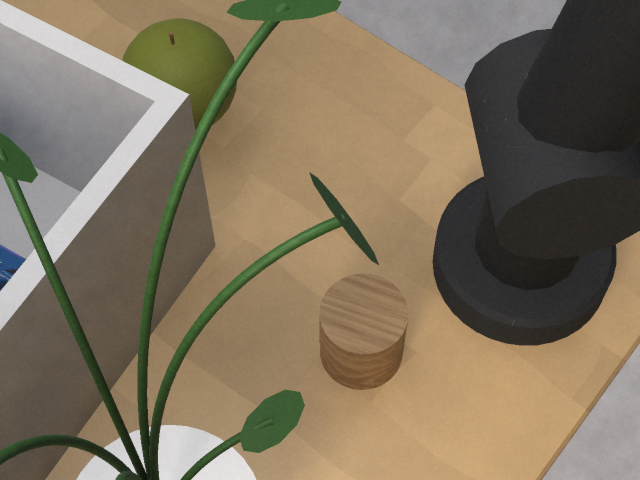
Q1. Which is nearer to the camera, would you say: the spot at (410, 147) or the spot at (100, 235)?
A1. the spot at (100, 235)

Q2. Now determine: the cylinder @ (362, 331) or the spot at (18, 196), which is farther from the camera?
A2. the cylinder @ (362, 331)

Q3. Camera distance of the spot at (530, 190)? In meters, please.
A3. approx. 0.578m

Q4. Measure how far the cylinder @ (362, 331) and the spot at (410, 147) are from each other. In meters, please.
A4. approx. 0.180m

